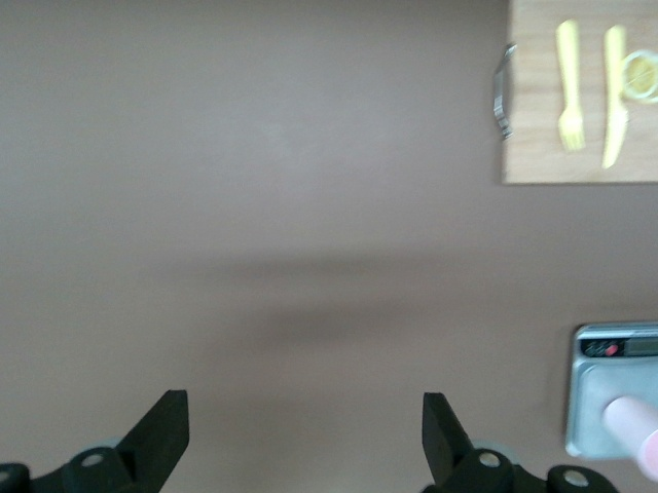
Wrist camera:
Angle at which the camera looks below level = 81 deg
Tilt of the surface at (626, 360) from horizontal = 23 deg
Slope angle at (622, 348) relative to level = 4 deg
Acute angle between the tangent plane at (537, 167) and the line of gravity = 88 deg
